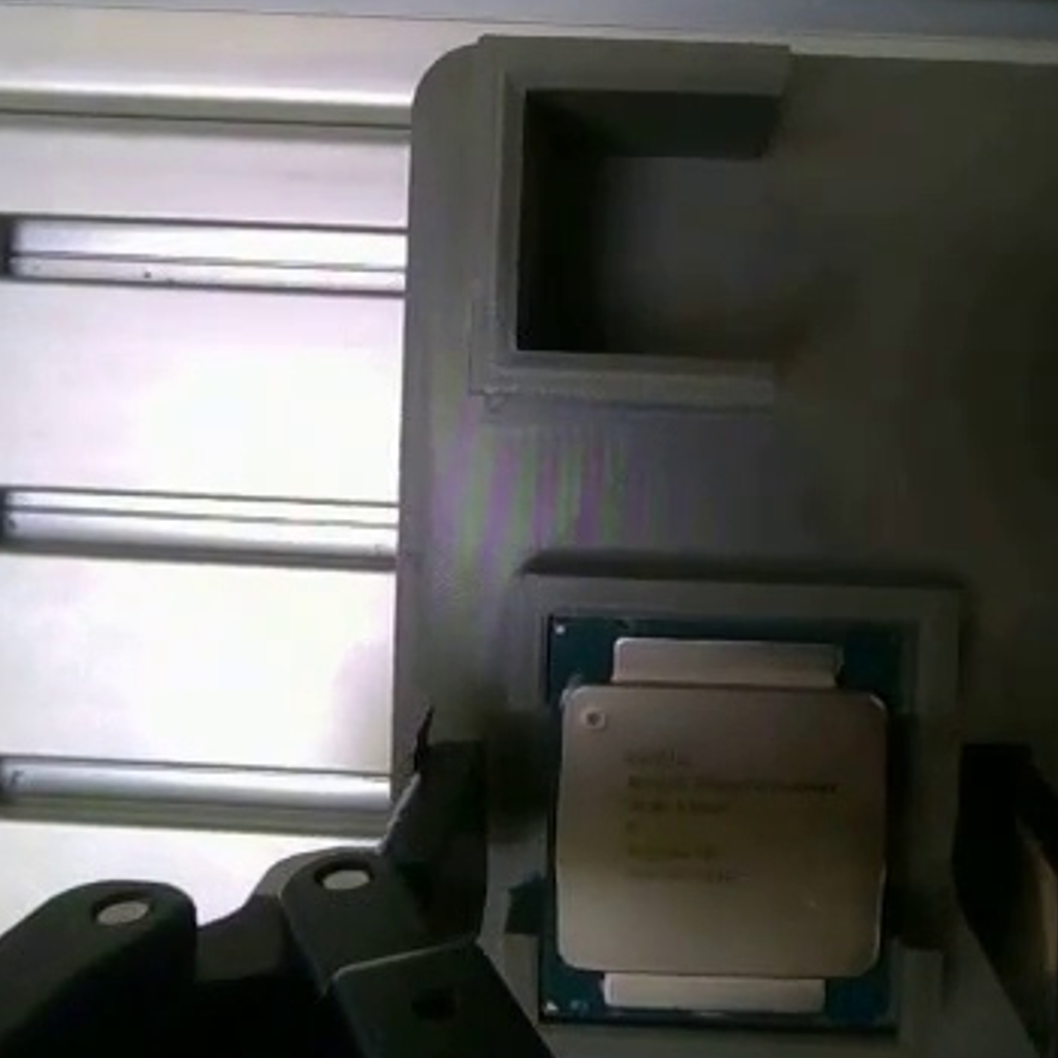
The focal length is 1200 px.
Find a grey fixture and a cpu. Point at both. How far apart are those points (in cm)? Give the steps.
Grey fixture: at (1053, 367), depth ≈ 16.4 cm
Cpu: at (723, 838), depth ≈ 15.2 cm
Gap in the image plane ≈ 7.6 cm
Depth gap = 16.4 − 15.2 = 1.2 cm
Distance = √(gap in the image plane² + depth gap²) = √(7.6² + 1.2²) = 7.7 cm
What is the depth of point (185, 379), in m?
0.173
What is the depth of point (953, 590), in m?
0.155
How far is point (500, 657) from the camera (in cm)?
16.4
